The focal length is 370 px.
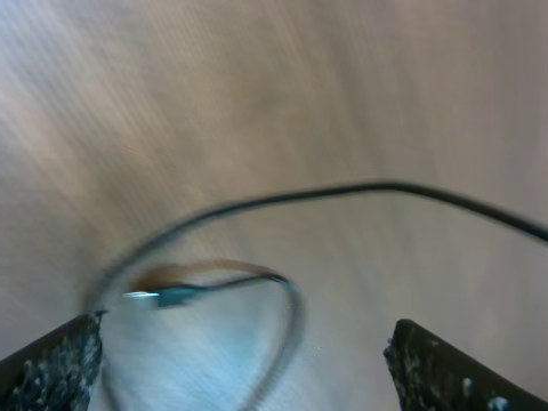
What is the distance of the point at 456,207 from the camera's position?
0.968 ft

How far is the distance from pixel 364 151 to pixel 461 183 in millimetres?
121

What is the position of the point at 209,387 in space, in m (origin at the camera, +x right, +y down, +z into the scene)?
(-0.033, 0.092, 0.184)

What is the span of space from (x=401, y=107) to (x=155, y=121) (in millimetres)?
151

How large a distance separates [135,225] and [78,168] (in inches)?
1.19

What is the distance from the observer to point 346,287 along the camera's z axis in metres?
0.23

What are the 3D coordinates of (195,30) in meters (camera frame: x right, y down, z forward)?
(-0.030, -0.067, 0.138)

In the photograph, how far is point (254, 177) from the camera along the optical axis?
171mm

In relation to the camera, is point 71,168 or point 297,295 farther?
point 297,295

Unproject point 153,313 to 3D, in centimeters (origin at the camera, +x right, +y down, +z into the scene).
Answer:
(-5.2, 4.6, 15.5)

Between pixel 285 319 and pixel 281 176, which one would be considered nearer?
pixel 281 176

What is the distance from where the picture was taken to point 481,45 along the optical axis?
0.862 feet

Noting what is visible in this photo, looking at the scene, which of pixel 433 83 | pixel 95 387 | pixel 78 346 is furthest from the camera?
pixel 433 83

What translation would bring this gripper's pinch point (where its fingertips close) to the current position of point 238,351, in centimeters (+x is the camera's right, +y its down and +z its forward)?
(-1.1, 4.1, 9.5)

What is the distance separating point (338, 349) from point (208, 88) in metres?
0.18

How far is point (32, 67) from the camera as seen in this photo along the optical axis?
0.11 metres

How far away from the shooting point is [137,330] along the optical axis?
5.98 inches

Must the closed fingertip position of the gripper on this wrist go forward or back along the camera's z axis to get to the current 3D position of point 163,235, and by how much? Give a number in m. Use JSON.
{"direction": "forward", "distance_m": 0.055}

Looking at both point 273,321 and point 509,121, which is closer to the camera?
point 273,321

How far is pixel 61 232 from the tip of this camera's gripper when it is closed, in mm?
78

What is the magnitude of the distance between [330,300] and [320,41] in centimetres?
14.5

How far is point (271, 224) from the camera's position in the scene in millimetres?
184

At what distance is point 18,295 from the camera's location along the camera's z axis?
0.397ft

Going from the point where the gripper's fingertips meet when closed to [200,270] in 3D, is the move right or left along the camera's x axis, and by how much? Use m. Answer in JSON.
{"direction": "left", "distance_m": 0.026}

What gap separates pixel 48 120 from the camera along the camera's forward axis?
115 millimetres

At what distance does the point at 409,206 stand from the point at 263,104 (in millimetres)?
139

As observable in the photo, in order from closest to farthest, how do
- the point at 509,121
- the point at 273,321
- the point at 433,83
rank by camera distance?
the point at 273,321 → the point at 433,83 → the point at 509,121
